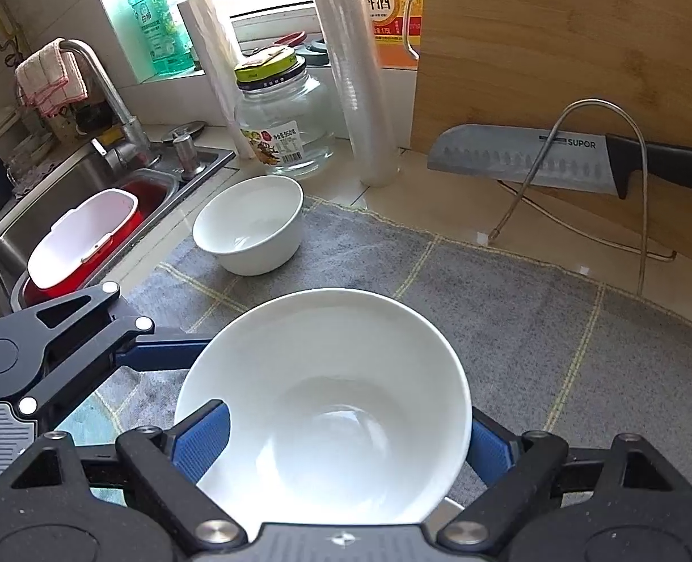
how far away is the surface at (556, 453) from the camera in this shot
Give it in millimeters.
76 millimeters.
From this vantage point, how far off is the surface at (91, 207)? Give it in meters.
0.612 meters.
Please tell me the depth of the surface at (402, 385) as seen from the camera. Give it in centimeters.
14.7 centimeters.
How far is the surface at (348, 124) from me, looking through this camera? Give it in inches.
16.3 inches.
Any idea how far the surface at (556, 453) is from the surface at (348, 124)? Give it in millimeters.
394 millimeters.
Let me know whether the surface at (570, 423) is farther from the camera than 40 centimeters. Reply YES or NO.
NO.
